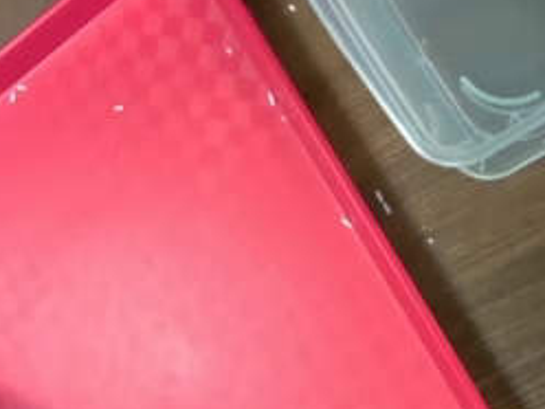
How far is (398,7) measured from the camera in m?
0.350

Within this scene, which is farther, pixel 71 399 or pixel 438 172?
pixel 71 399

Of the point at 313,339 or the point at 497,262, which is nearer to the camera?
the point at 497,262

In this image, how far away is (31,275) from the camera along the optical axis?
445 millimetres

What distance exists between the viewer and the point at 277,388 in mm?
384

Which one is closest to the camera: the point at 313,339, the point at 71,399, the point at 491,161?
the point at 491,161

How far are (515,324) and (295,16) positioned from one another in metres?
0.193

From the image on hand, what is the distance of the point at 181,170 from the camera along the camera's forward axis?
40.2 centimetres

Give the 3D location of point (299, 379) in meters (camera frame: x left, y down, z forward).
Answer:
(-0.016, 0.092, 0.379)

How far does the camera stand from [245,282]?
0.389 meters

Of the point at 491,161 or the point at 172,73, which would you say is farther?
the point at 172,73

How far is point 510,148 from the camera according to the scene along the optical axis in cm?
33.0

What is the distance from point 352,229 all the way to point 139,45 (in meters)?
0.158

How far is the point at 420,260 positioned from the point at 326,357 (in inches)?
2.81

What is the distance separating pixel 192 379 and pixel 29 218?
135 millimetres

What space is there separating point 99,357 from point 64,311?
0.112 feet

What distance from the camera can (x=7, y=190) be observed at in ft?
1.471

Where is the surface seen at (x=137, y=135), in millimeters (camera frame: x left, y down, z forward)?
(72, -38, 413)

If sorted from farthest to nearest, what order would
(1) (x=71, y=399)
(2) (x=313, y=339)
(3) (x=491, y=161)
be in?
(1) (x=71, y=399), (2) (x=313, y=339), (3) (x=491, y=161)

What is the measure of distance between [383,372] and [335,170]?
0.346ft

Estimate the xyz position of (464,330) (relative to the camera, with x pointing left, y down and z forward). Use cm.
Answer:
(-9.6, 6.3, 34.5)

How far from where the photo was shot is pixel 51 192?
43.7cm

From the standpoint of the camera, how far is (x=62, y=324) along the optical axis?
438mm
